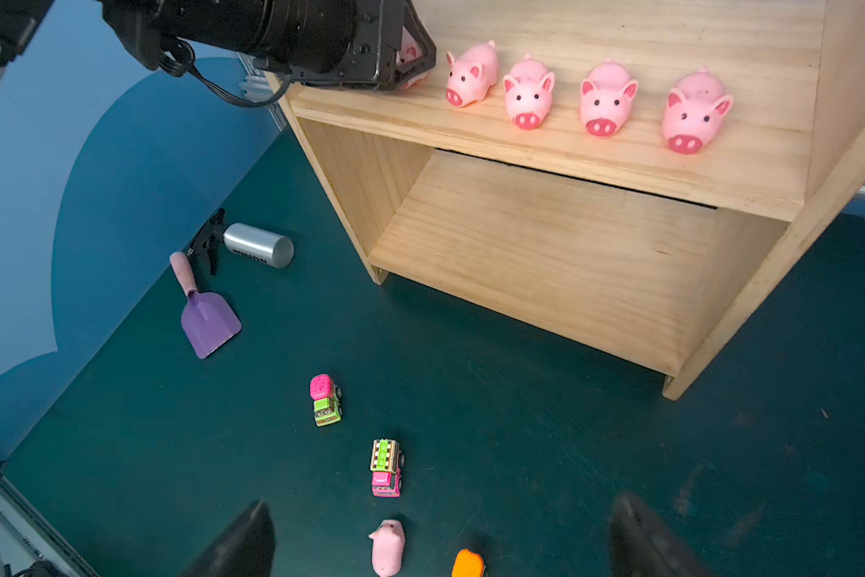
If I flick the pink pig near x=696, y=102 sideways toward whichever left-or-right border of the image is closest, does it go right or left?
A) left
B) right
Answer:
B
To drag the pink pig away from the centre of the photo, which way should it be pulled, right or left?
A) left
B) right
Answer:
B
